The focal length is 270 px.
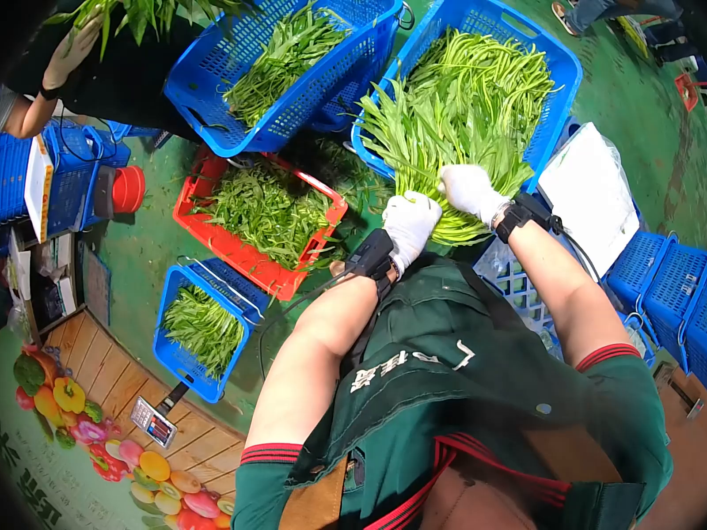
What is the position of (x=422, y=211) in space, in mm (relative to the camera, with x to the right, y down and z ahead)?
(109, -85, 420)

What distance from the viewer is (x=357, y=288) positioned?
0.336 meters

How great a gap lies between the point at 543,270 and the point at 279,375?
332 mm

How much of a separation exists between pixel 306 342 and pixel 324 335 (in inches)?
0.84

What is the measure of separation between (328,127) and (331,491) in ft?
2.970

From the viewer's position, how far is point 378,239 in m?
0.339

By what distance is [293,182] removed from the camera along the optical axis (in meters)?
0.989

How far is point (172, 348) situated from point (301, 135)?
1.270 m

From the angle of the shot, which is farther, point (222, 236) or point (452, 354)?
point (222, 236)

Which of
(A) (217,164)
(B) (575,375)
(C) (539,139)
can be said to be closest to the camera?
(B) (575,375)

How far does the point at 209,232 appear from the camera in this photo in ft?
3.295

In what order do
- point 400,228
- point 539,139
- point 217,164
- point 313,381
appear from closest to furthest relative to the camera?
point 313,381 < point 400,228 < point 539,139 < point 217,164

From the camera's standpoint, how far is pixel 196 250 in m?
1.356

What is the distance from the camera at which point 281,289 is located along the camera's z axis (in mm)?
971

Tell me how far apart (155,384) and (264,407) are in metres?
2.500

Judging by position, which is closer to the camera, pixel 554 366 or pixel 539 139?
pixel 554 366

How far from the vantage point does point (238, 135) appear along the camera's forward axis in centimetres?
70.0

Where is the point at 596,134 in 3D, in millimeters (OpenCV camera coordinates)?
(948, -538, 651)

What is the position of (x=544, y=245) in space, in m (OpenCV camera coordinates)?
(0.248, -0.027, 0.292)

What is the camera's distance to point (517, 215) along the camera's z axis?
12.64 inches

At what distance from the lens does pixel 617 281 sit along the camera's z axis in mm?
806

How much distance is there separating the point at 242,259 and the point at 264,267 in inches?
3.82
